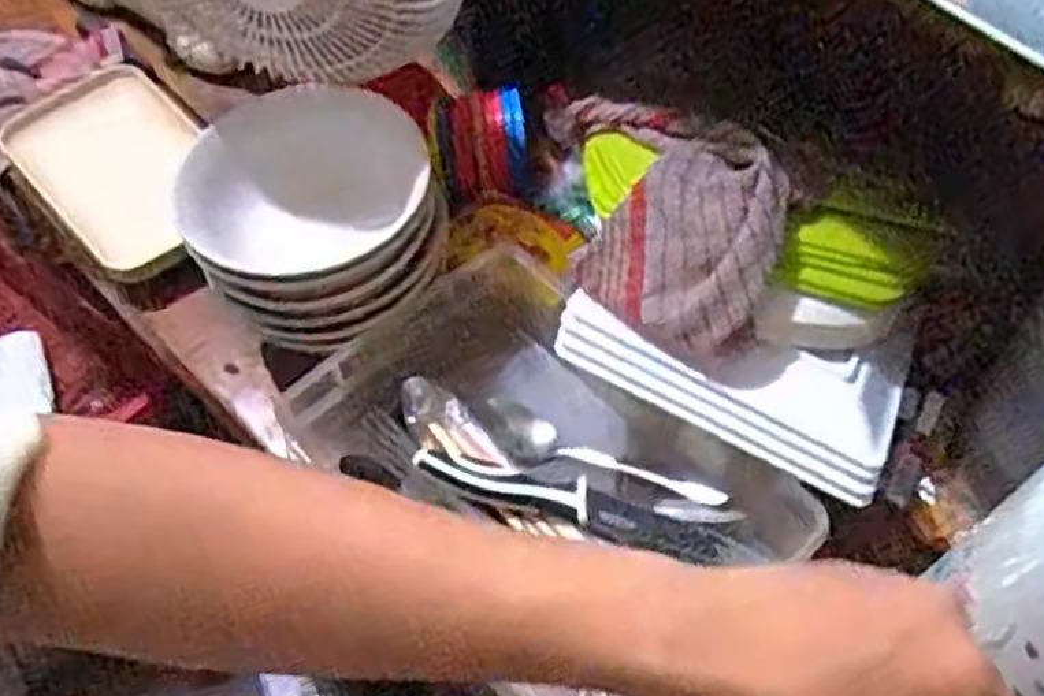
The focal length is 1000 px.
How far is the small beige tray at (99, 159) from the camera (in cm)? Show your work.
Endpoints: (48, 95), (176, 259)
Real span: about 16.7 cm
Span in the image = sqrt((176 - 48)^2 + (259 - 95)^2) = 208 px
Depth = focal length * real span / span in the image = 1000 * 16.7 / 208 = 80.3 cm
